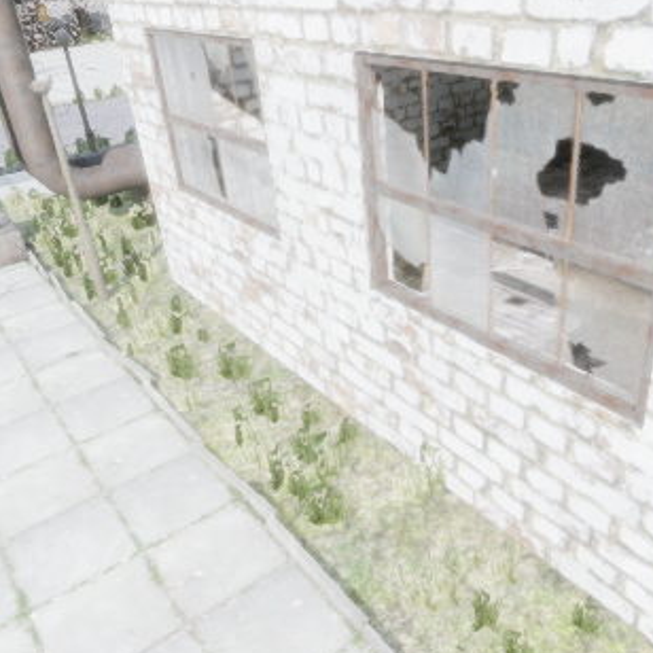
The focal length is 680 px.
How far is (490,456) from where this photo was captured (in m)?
5.74

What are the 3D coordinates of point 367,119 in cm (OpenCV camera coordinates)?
(37, -171, 561)

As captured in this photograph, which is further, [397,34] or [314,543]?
[314,543]

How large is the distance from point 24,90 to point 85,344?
199 inches

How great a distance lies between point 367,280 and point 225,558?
2.81 m

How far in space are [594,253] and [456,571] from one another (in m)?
2.79

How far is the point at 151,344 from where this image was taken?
31.6 feet

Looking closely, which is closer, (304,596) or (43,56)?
(304,596)

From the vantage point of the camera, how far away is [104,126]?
74.8ft

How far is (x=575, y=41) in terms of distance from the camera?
3.69m

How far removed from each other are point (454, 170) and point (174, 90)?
21.4 ft

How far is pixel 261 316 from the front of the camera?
885 centimetres

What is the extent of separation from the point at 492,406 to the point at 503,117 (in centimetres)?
1027

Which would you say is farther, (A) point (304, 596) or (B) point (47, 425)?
(B) point (47, 425)

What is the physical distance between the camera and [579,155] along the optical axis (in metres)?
13.8

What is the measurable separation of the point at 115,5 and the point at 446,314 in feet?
21.8

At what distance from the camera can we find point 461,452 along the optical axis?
610 centimetres

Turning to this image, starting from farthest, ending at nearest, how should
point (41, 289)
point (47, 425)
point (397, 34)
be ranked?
1. point (41, 289)
2. point (47, 425)
3. point (397, 34)

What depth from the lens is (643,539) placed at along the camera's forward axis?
4578 mm

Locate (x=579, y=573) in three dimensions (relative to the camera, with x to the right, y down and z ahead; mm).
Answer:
(2041, 1971, 5284)

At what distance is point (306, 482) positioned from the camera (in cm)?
653

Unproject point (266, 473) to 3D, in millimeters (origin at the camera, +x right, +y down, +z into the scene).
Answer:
(-581, 1495, 6940)

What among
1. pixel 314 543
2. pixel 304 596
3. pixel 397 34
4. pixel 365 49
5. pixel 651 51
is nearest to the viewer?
pixel 651 51
